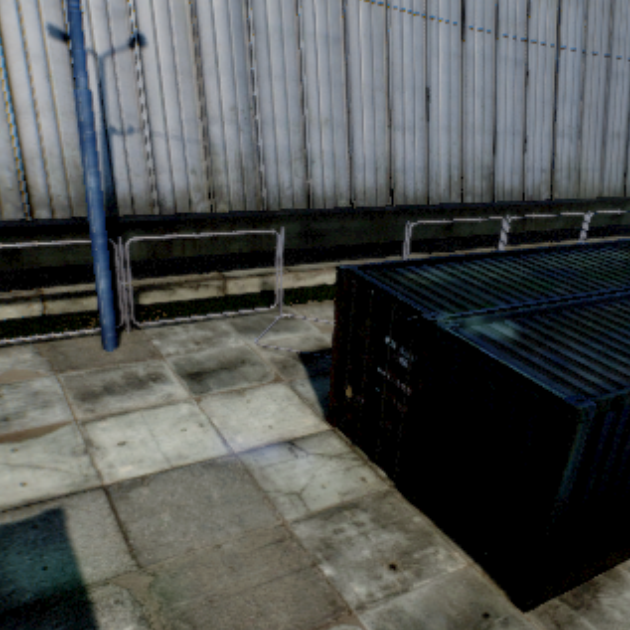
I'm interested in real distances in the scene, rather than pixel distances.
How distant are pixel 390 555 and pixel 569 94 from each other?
20419 mm

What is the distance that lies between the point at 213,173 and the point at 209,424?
328 inches

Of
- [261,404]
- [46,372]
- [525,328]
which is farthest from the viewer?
[46,372]

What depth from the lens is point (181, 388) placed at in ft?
41.8

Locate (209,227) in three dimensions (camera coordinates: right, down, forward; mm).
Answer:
(-2708, -2237, 17807)

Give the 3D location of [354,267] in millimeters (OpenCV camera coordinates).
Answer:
(708, -740, 10633)

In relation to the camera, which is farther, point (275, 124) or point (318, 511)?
point (275, 124)

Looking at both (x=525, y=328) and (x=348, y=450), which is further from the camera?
(x=348, y=450)

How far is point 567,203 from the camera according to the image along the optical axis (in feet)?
78.8

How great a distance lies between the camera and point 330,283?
19.2 m

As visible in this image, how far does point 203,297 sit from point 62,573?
398 inches

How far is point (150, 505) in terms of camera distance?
9361mm

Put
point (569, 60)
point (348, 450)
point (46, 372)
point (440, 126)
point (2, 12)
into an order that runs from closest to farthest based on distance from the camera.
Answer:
1. point (348, 450)
2. point (46, 372)
3. point (2, 12)
4. point (440, 126)
5. point (569, 60)

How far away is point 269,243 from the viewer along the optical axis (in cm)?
1879

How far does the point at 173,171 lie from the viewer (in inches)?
676

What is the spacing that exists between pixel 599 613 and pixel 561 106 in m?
20.1

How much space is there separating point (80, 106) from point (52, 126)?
3.90m

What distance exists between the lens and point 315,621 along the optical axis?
7.39 meters

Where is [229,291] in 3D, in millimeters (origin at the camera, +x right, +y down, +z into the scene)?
(-2219, -552, 17809)

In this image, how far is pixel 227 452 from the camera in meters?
10.7

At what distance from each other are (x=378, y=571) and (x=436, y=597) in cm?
85

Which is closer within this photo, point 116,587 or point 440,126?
point 116,587

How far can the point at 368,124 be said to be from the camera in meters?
19.6
